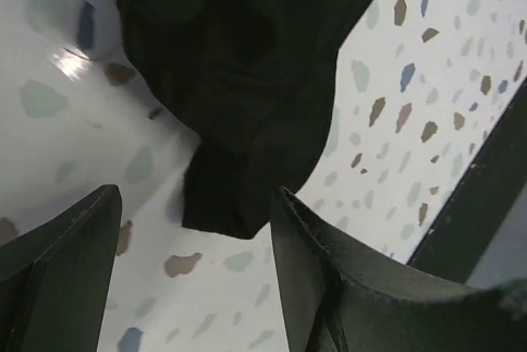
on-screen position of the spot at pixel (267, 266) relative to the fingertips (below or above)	below
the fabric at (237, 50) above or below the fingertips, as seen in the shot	above
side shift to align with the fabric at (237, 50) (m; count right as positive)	0.015
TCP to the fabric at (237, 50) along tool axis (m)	0.032
